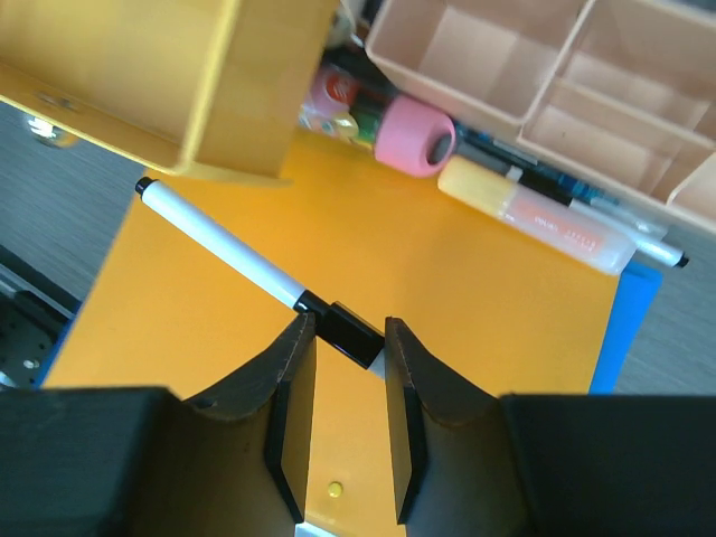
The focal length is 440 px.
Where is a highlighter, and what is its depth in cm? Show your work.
Position in the image: (571, 232)
Endpoints: (443, 171), (628, 260)
Size in pixels = √((628 − 443)² + (260 − 171)²) = 205 px
Real size ≈ 11.8 cm
Distance from the camera = focal length × real size / size in pixels = 440 × 11.8 / 205 = 25.3 cm
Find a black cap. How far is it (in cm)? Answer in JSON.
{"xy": [145, 181], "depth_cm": 15.7}
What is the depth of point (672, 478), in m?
0.031
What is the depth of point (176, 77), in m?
0.227
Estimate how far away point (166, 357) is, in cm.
27.8
